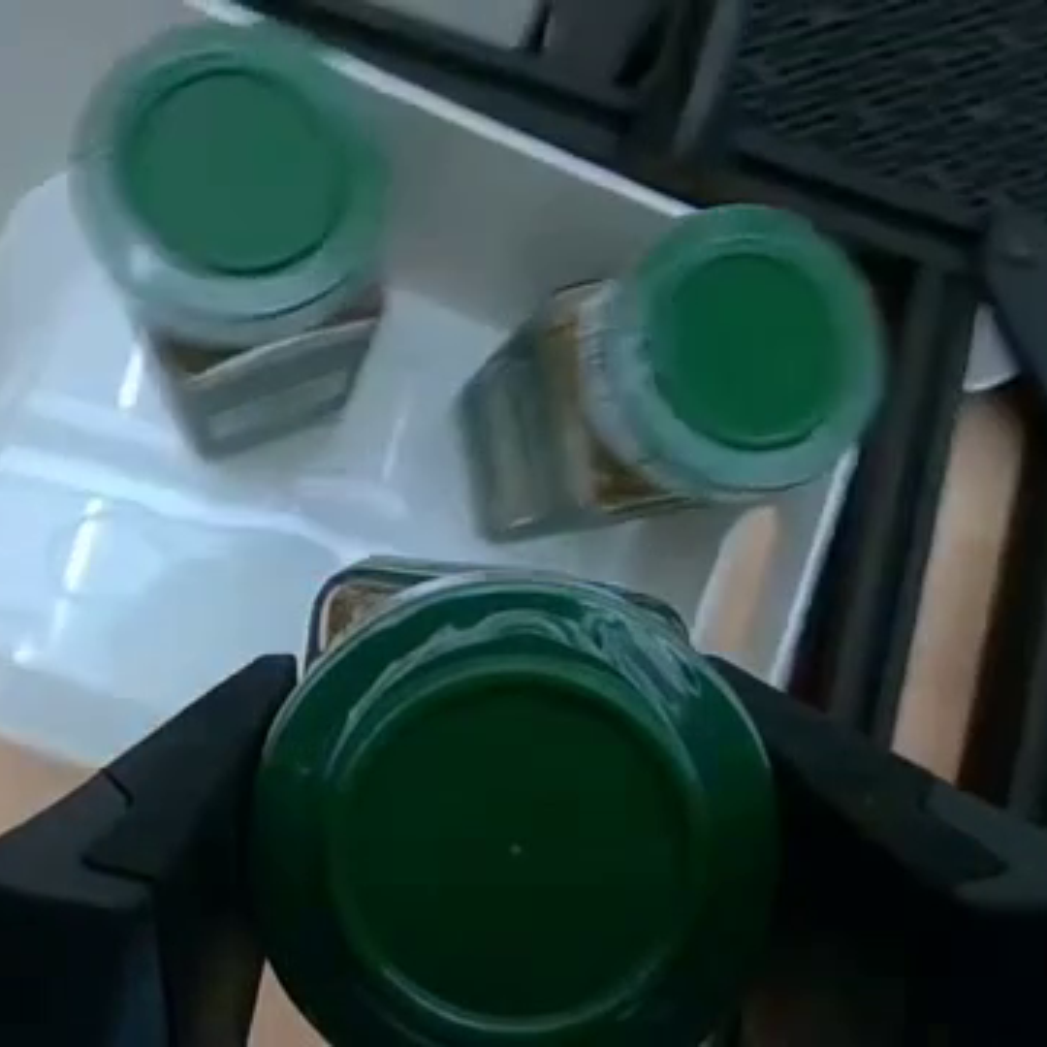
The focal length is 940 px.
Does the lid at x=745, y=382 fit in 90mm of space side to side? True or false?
true
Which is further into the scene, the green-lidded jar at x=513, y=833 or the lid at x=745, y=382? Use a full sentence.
Of the green-lidded jar at x=513, y=833 and the lid at x=745, y=382, the more remote from the camera is the lid.
